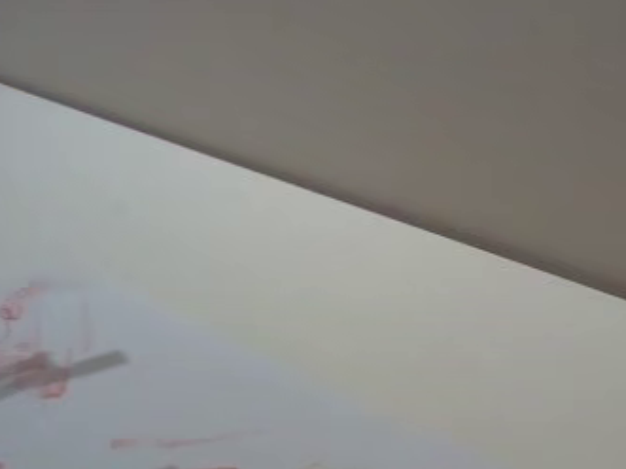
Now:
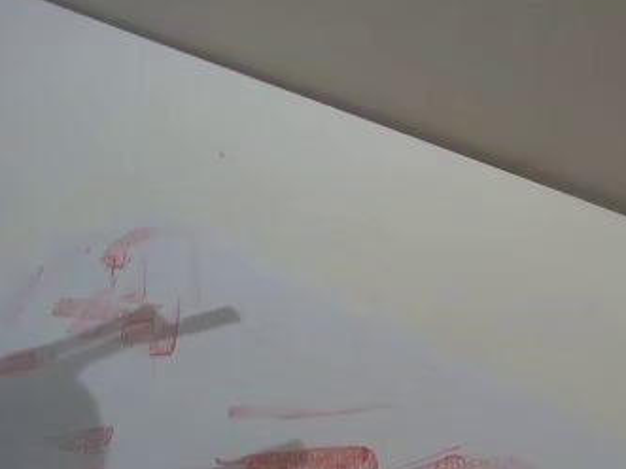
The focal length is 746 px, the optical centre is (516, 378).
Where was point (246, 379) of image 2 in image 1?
[129, 414]
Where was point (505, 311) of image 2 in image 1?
[371, 342]
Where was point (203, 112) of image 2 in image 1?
[102, 169]
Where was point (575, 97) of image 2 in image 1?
[439, 147]
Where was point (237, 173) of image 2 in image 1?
[131, 226]
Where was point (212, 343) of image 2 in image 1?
[99, 383]
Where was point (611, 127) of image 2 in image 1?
[472, 173]
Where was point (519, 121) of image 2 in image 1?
[393, 170]
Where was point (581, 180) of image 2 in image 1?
[451, 221]
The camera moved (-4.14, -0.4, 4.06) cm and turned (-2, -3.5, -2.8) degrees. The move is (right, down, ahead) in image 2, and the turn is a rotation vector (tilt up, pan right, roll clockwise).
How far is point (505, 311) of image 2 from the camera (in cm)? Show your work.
In image 1: (371, 342)
Lens distortion: small
Without the rotation = (371, 342) rotated by (2, 3.5, 2.8) degrees = (420, 310)
Shift in x = 420 - 505 = -85 px
Pixels from centre = 420 - 516 = -96 px
Depth = (focal length · move right - pixels from centre · move ahead) / shift = (746 · (-4.14) - (-96) · 4.06) / (-85) = (-3088.44 - (-389.76)) / (-85) = -2698.68 / (-85) = 31.7 cm
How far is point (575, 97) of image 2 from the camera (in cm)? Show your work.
In image 1: (439, 147)
Lens distortion: small
Without the rotation = (439, 147) rotated by (2, 3.5, 2.8) degrees = (496, 117)
Shift in x = 496 - 575 = -79 px
Pixels from centre = 496 - 516 = -20 px
Depth = (focal length · move right - pixels from centre · move ahead) / shift = (746 · (-4.14) - (-20) · 4.06) / (-79) = (-3088.44 - (-81.2)) / (-79) = -3007.24 / (-79) = 38.1 cm
